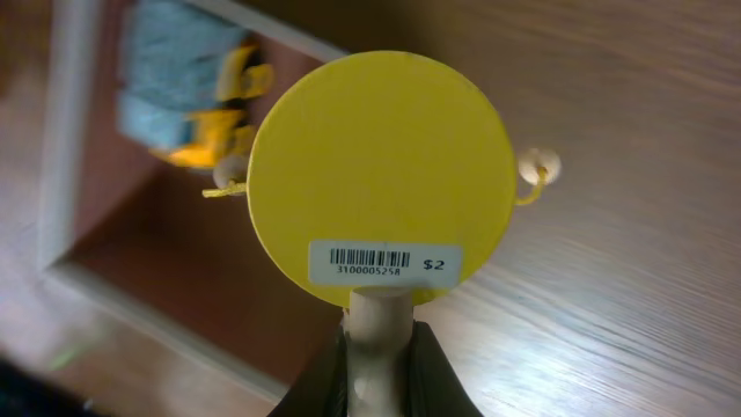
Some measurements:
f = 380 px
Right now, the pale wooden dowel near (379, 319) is 3 cm from the gripper tips.
